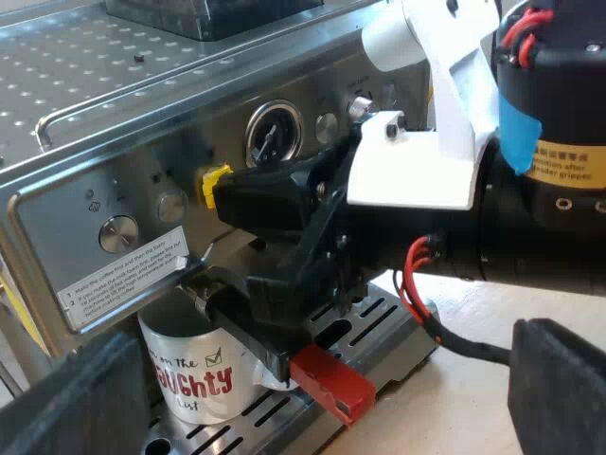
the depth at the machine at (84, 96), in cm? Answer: about 29.1 centimeters
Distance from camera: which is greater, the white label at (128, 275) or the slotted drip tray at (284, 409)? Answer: the slotted drip tray
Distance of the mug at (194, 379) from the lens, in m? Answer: about 0.415 meters
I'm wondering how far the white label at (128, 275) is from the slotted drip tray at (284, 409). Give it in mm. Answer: about 215 millimeters
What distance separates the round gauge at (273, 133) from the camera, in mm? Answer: about 330 millimeters
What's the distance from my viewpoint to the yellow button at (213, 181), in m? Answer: about 0.303 meters
